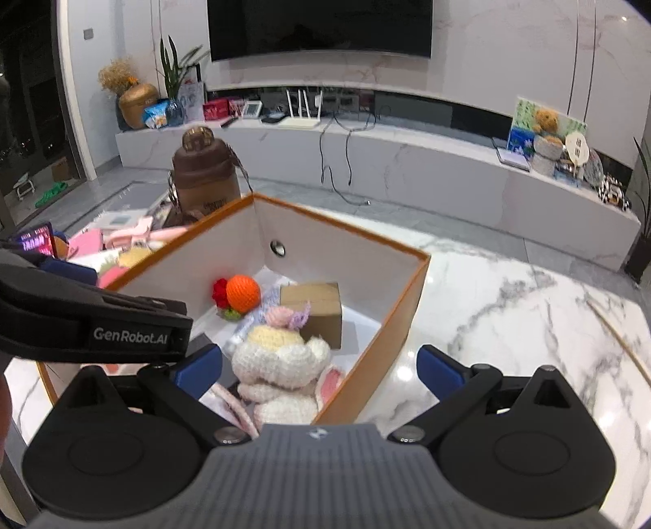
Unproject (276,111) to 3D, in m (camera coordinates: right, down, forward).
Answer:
(-0.250, -0.899, 1.501)

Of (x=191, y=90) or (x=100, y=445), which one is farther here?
(x=191, y=90)

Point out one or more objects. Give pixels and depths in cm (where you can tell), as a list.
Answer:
- orange knitted ball (242,293): 32.6 cm
- cream knitted doll (281,358): 21.9 cm
- orange-rimmed white box (411,309)
- cardboard cube (315,303): 28.4 cm
- brown bottle (203,179): 42.9 cm

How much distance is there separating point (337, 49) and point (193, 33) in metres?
0.994

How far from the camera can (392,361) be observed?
0.962 feet

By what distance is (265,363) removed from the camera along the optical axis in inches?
8.47

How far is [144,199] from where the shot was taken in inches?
22.76

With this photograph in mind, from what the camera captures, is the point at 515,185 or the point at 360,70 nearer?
the point at 515,185

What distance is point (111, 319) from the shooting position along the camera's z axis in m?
0.077

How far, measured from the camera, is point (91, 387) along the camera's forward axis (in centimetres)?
6.6

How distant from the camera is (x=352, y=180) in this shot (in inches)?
54.71

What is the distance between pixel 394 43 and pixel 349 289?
4.160ft

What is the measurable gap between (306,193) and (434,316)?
121.5 cm

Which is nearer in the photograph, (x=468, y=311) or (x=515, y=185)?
(x=468, y=311)

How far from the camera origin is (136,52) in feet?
4.947

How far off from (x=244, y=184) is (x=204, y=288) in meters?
1.366

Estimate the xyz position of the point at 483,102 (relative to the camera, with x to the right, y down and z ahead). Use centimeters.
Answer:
(75.9, -80.5, 111.3)

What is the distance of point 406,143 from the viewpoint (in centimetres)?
118.4
